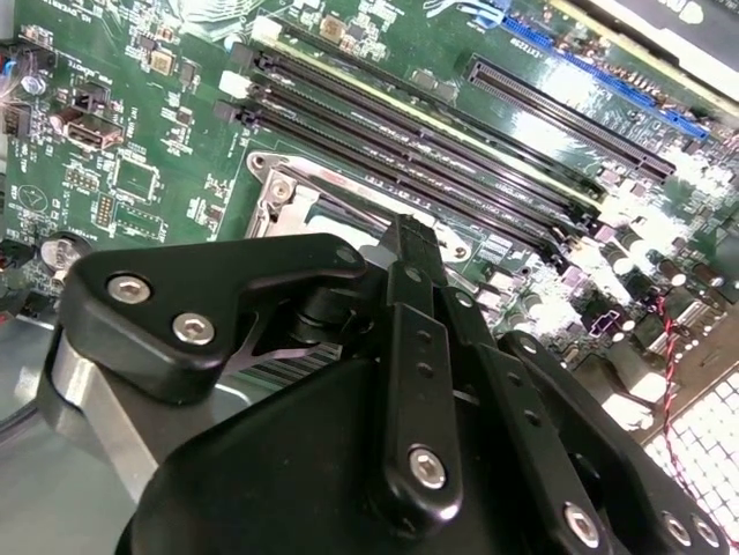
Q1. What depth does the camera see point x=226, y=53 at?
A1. 16.5 centimetres

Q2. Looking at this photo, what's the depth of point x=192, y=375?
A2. 6.9 centimetres

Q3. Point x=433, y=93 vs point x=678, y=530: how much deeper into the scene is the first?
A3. 9.1 centimetres

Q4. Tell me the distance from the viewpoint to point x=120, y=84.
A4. 17.1 centimetres

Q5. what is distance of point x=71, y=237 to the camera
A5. 20.3 centimetres

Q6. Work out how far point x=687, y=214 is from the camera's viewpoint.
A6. 19.3 centimetres

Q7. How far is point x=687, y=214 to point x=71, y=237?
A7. 27.0 centimetres

